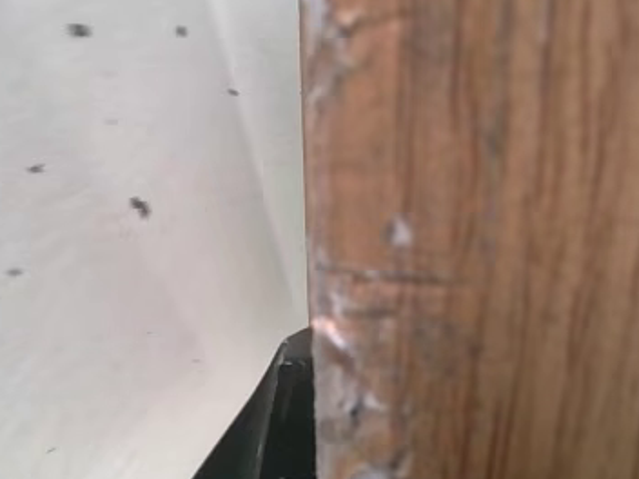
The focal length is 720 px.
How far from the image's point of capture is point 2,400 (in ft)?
0.53

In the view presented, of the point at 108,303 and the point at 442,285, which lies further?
the point at 108,303

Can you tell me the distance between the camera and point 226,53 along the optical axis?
23.3 centimetres

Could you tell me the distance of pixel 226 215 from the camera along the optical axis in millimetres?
225

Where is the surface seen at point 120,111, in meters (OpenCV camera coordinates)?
(-0.052, -0.033, 0.195)

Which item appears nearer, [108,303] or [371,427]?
[371,427]

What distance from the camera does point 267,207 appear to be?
242 mm

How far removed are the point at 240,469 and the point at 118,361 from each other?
0.418 feet

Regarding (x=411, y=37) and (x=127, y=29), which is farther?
(x=127, y=29)

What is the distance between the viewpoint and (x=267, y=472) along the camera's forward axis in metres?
0.07

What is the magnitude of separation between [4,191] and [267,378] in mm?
110

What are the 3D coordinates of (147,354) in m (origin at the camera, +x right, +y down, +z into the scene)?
(-0.046, 0.031, 0.195)

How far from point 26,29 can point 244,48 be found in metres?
0.08

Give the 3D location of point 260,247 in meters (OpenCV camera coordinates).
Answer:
(-0.019, 0.003, 0.236)

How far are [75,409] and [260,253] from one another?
8.1 centimetres

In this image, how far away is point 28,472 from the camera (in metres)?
0.17

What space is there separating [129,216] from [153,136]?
24 mm

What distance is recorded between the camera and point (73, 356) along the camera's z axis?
0.18m

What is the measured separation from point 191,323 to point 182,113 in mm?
61

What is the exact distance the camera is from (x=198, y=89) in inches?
8.68

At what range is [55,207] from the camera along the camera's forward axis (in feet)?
0.58
